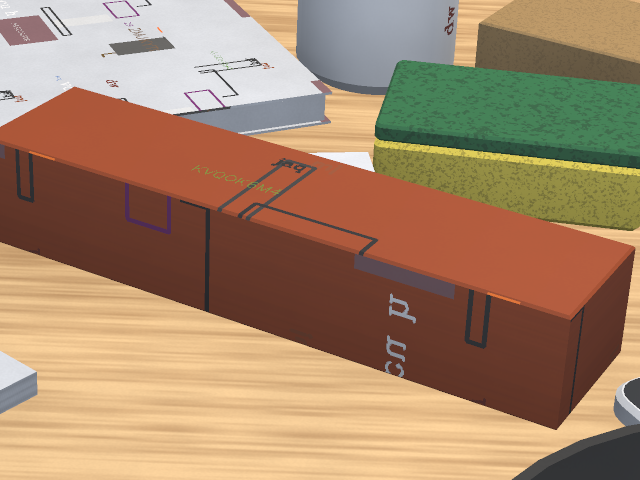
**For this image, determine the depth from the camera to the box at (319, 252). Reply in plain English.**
It's 50.0 centimeters away.

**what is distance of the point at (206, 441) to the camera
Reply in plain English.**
Around 47.3 centimeters.

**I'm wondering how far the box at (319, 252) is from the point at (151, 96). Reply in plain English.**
I'd say 16.2 centimeters.

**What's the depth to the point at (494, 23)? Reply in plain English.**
Maybe 67.1 centimeters.

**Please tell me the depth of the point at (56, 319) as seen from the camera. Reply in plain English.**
Depth: 52.5 centimeters.

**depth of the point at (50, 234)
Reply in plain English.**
Looks like 55.2 centimeters.

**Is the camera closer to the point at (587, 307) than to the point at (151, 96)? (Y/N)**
Y

